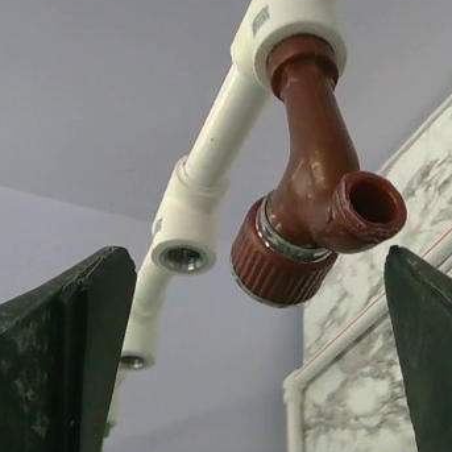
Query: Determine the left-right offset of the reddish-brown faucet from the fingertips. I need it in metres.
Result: 0.02 meters right.
